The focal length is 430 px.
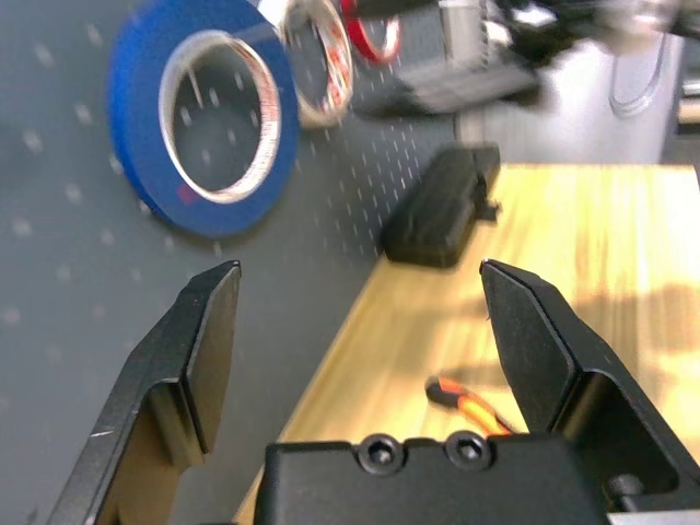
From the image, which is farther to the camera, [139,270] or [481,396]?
[481,396]

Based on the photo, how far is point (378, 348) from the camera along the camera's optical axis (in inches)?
16.11

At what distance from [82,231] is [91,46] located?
8.6 centimetres

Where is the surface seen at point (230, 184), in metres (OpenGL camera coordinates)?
(-0.081, 0.055, -0.293)

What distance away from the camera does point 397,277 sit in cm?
48.7

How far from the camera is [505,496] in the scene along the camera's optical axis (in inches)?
2.21

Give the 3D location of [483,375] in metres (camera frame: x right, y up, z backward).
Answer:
(0.114, -0.094, -0.365)

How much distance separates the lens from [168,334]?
0.09 meters

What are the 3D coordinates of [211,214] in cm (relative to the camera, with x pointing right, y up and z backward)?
(-8.5, 3.1, -26.8)

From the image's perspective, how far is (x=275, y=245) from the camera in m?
0.34

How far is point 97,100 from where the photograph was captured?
20.6 centimetres

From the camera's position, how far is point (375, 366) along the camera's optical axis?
1.293 ft

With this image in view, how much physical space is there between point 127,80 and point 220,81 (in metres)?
0.07

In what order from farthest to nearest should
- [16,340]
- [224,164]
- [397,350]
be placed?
[397,350] → [224,164] → [16,340]

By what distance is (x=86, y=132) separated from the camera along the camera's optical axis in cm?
20.2

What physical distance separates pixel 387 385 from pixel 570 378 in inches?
11.92

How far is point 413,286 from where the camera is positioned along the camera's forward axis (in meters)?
0.47

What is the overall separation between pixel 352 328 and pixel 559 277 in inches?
8.65

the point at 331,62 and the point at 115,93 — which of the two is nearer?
the point at 115,93

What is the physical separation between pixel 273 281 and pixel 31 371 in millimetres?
178

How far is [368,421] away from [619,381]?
295 millimetres

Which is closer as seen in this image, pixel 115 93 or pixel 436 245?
pixel 115 93

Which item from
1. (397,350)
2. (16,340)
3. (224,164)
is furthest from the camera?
(397,350)
